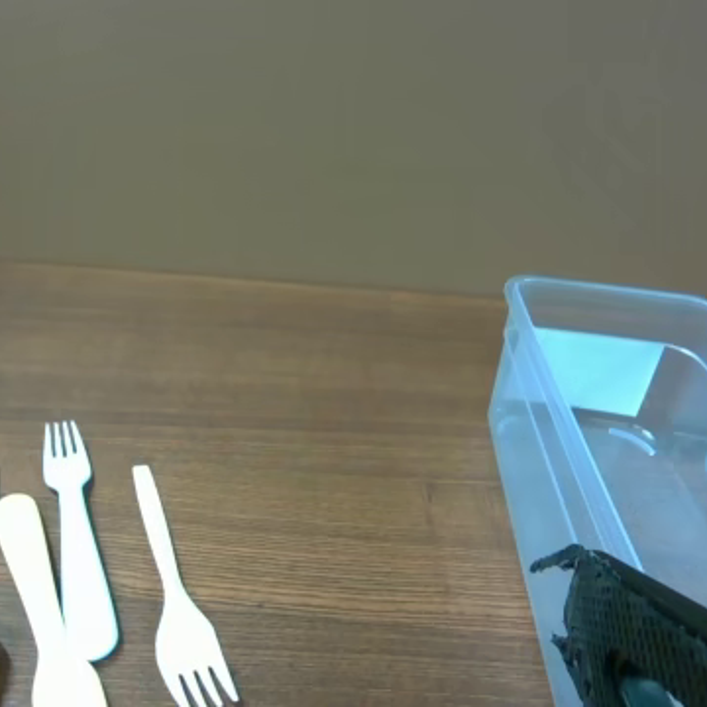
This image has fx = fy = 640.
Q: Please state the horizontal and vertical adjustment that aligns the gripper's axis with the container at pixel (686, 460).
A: You'd move 27.2 centimetres to the right and 16.9 centimetres down.
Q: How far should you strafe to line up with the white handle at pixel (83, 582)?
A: 8.4 centimetres to the left, roughly.
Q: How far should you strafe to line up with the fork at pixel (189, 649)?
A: 3.2 centimetres to the left, roughly.
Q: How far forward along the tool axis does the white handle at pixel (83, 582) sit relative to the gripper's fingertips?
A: Around 14.6 centimetres forward.
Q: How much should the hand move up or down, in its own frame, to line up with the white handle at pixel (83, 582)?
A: You'd move 15.1 centimetres down.
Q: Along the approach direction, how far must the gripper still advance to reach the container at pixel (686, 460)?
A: 26.7 centimetres more.
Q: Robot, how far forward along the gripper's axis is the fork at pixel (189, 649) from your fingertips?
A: The fork at pixel (189, 649) is 11.6 centimetres ahead.
